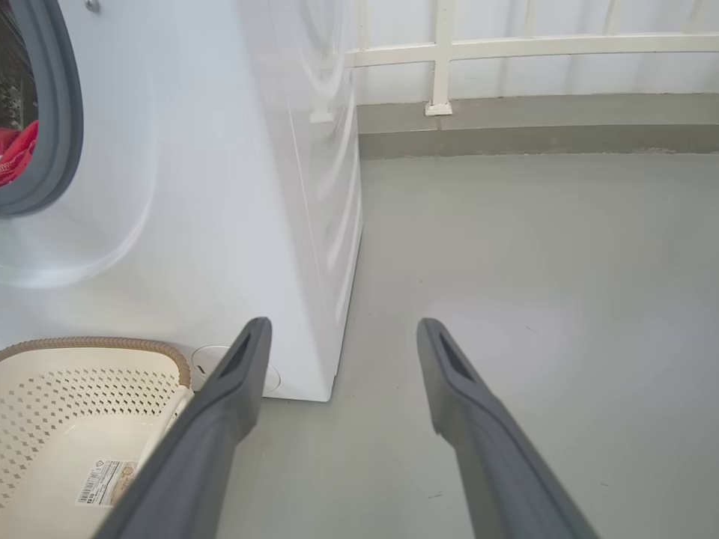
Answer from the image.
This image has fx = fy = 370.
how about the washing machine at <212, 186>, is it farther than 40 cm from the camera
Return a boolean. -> False
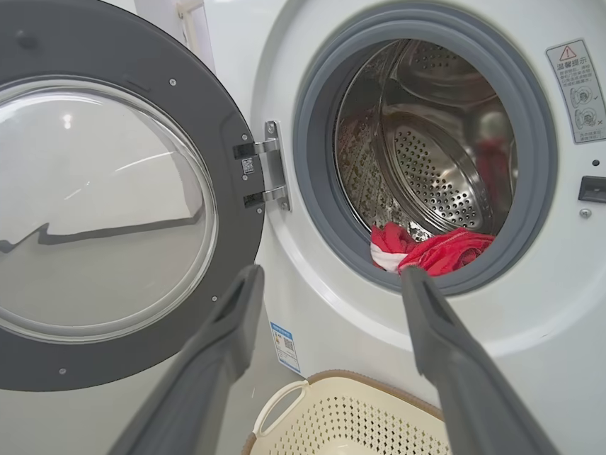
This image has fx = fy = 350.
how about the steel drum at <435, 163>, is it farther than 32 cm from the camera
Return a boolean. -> True
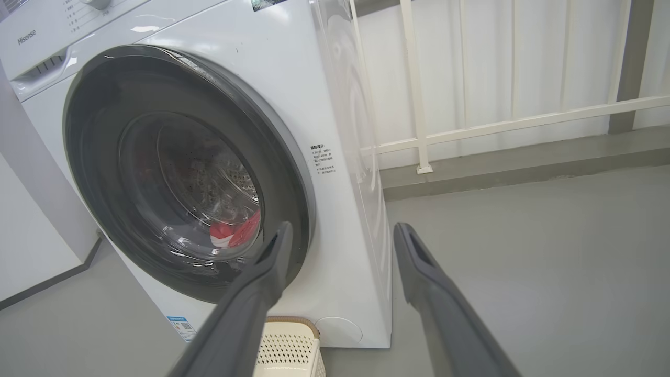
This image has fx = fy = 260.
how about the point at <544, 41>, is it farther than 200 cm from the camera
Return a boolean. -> False
